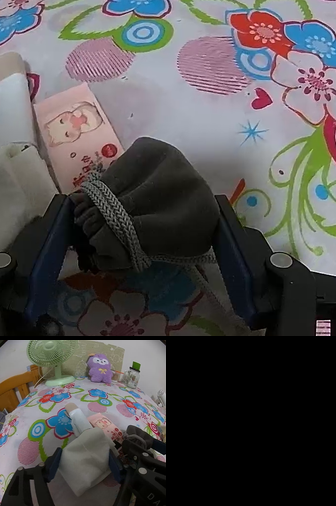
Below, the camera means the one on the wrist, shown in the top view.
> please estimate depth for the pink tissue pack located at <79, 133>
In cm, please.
16.6 cm
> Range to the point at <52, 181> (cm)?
14.3 cm
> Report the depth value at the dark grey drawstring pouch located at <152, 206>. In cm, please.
11.1 cm
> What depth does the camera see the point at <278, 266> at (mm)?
79 mm
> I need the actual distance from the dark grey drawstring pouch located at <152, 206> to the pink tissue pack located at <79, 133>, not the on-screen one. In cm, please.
7.8 cm
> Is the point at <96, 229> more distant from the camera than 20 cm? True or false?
False
